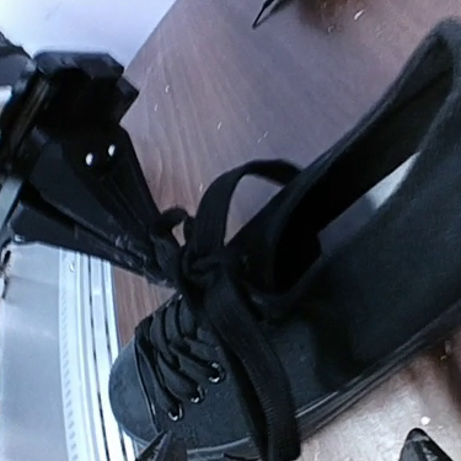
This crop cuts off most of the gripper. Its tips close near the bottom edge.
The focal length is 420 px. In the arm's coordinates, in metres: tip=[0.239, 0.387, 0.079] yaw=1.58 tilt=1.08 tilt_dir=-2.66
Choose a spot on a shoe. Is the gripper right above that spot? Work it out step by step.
Shoe: pixel (282, 327)
Going straight down, the gripper lands at: (407, 440)
Offset right in the image ≈ -0.025 m
Offset up in the image ≈ 0.042 m
Image right, in the arm's axes = (cos(yaw), sin(yaw)) = (cos(1.58), sin(1.58)) = (-0.009, 1.000)
Image up, in the arm's axes = (-sin(yaw), cos(yaw)) = (-1.000, -0.009)
Move = offset right × image right + offset up × image up = -0.025 × (-0.009, 1.000) + 0.042 × (-1.000, -0.009) = (-0.042, -0.025) m
New position = tip + move = (0.239, 0.387) + (-0.042, -0.025) = (0.197, 0.362) m
Length of the move = √((-0.042)² + (-0.025)²) = 0.049 m
Lined up (within 0.02 m)? 0.049 ≥ 0.02, so no
